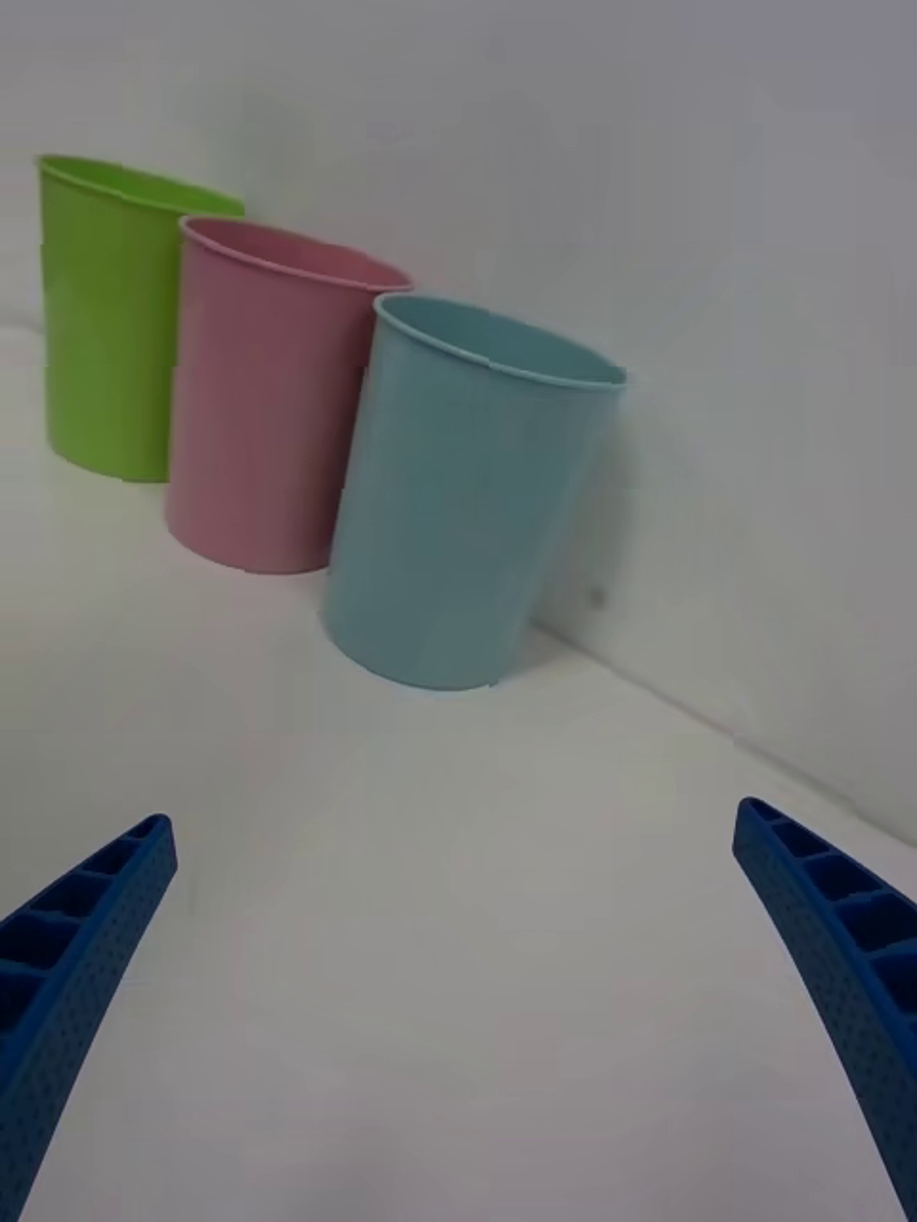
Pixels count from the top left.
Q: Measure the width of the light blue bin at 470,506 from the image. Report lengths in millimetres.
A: 147mm or so.
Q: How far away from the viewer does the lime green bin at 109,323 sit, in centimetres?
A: Looks like 57.7cm.
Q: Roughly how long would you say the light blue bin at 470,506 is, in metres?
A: Looks like 0.263m.
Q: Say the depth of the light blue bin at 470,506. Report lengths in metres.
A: About 0.436m from the camera.
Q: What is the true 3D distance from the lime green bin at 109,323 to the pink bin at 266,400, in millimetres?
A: Around 183mm, point to point.
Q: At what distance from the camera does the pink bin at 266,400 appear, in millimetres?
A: About 498mm from the camera.
